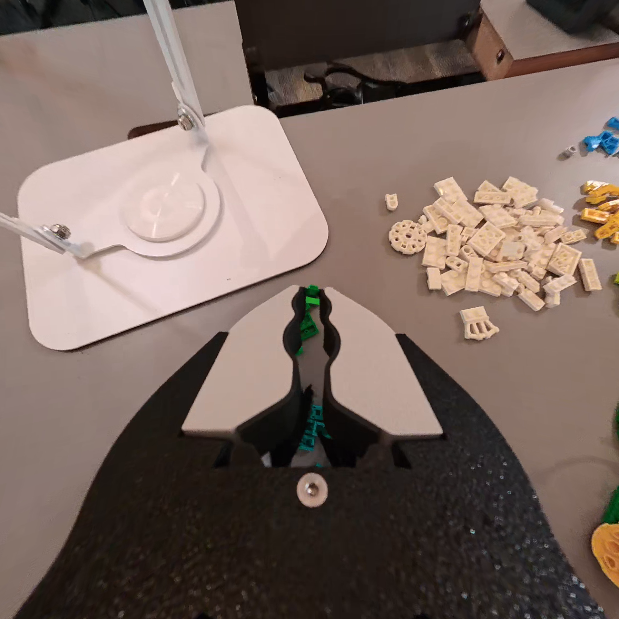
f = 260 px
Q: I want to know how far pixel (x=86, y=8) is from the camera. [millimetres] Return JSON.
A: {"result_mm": 1368}
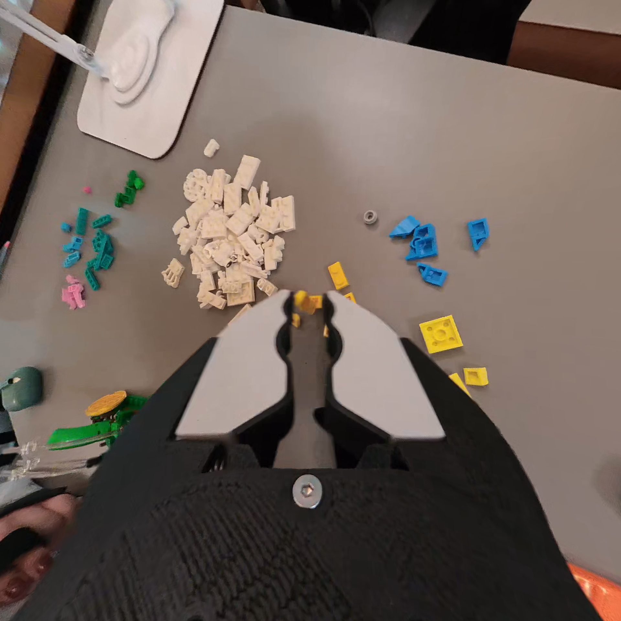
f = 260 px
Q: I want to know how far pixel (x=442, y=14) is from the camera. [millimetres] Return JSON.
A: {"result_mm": 203}
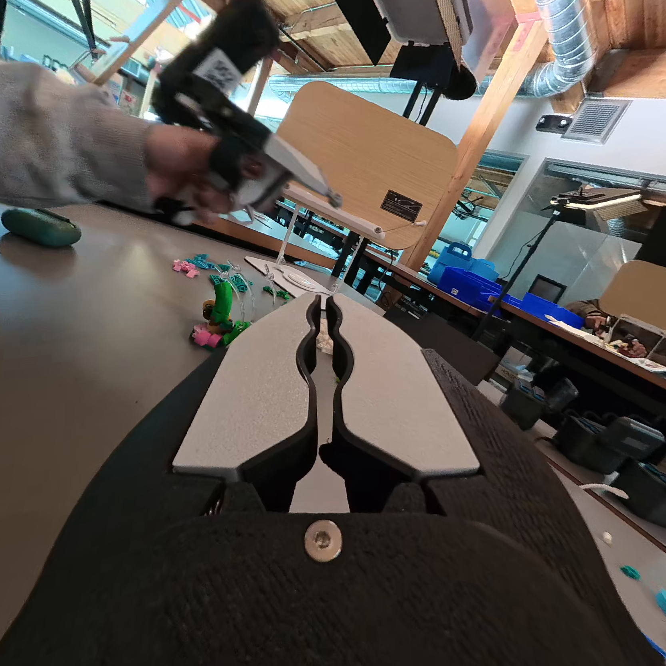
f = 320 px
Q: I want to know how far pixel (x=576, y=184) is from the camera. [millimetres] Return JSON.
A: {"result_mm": 3557}
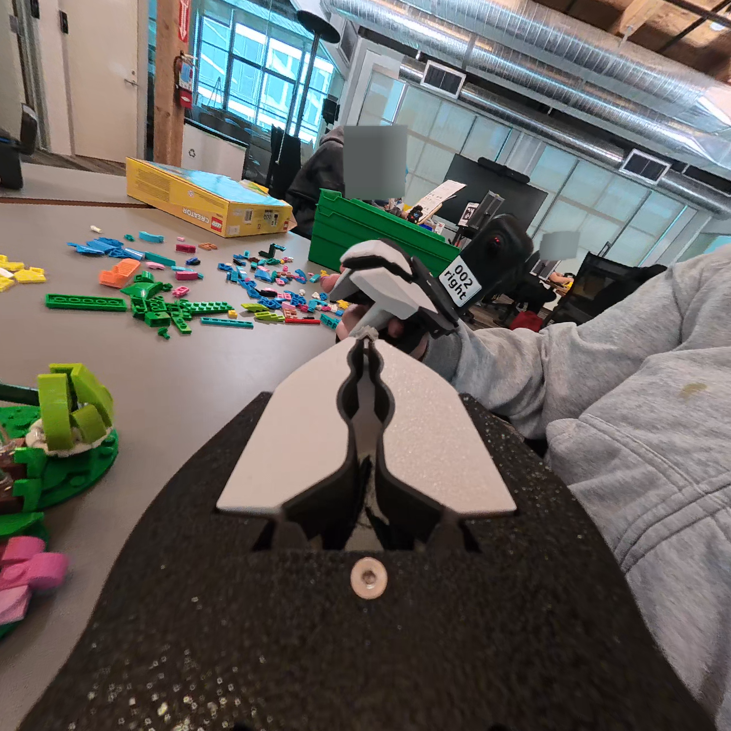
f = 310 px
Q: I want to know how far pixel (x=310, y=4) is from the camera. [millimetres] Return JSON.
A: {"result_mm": 3848}
